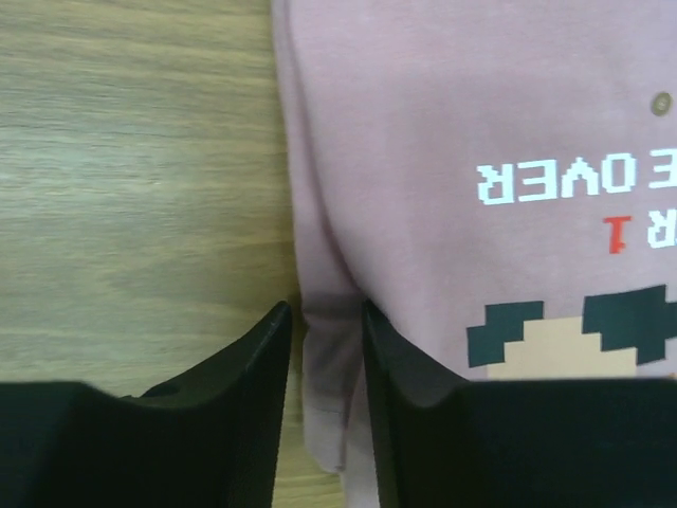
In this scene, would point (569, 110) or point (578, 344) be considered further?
point (578, 344)

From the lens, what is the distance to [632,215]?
16.1 centimetres

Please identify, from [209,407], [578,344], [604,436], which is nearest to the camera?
[604,436]

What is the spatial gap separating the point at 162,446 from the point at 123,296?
108 mm

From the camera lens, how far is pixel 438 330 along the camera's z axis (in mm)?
154

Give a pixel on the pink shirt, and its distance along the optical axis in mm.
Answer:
(423, 107), 141 mm

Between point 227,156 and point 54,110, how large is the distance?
53mm

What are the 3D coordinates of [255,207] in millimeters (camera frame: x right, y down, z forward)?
(-30, -17, 145)

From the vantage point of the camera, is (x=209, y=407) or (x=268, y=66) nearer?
(x=209, y=407)

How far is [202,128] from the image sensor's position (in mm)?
136

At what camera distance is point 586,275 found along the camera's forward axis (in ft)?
0.529

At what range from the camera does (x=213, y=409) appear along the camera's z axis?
62mm

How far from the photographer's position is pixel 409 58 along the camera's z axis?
0.451 ft

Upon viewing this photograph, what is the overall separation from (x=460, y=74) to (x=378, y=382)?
11.1 cm

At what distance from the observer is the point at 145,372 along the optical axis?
5.85 inches

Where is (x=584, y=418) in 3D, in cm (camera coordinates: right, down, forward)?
(1.9, 1.3, 3.2)

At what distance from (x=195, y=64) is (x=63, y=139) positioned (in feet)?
0.155

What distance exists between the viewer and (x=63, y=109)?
5.00 inches
